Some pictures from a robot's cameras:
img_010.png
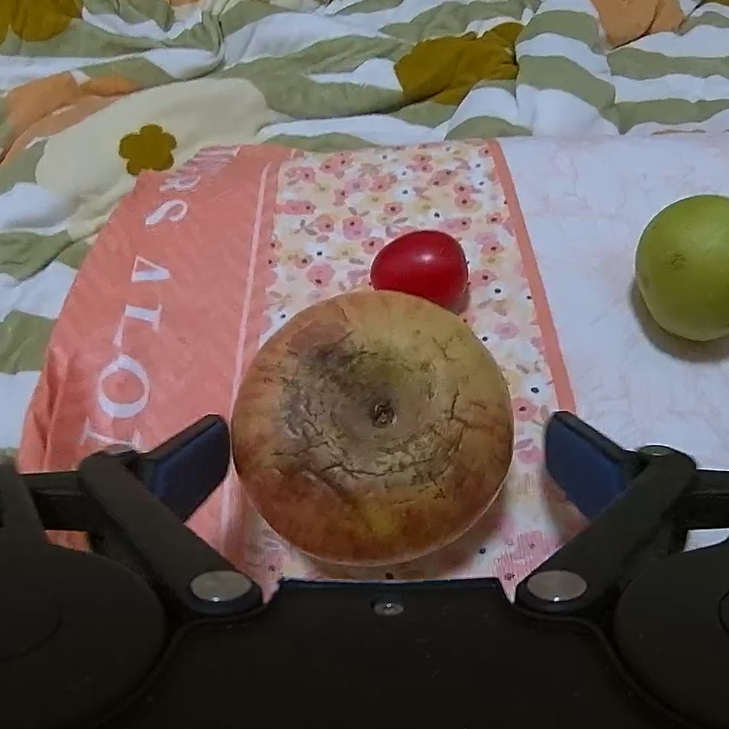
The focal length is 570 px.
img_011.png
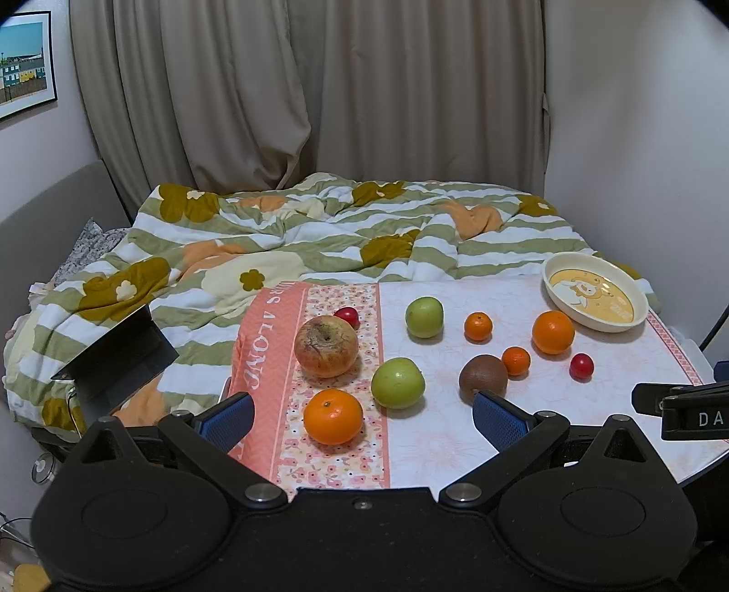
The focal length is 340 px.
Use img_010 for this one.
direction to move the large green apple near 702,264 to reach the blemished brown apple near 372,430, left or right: left
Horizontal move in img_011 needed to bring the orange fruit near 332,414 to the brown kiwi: right.
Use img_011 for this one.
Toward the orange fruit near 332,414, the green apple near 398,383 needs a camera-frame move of 6.4 centimetres to the left, 2.6 centimetres down and 2.1 centimetres back.
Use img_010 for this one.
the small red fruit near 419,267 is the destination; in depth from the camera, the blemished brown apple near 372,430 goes farther
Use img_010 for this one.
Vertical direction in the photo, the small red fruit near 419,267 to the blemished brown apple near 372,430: down.
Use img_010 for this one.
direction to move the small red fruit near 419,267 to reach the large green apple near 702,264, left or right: right
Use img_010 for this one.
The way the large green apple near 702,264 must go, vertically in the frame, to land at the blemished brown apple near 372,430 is down.
